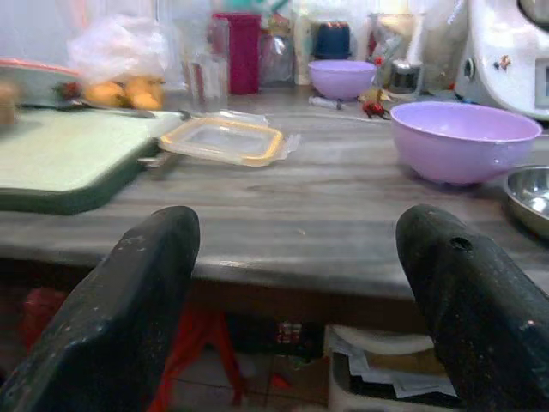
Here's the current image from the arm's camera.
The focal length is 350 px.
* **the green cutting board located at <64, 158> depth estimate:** 14.6 in.
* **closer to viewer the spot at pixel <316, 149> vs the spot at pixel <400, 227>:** The spot at pixel <400, 227>.
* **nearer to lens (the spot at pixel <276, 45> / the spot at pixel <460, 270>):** The spot at pixel <460, 270>.
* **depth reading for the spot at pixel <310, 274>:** 9.7 in.
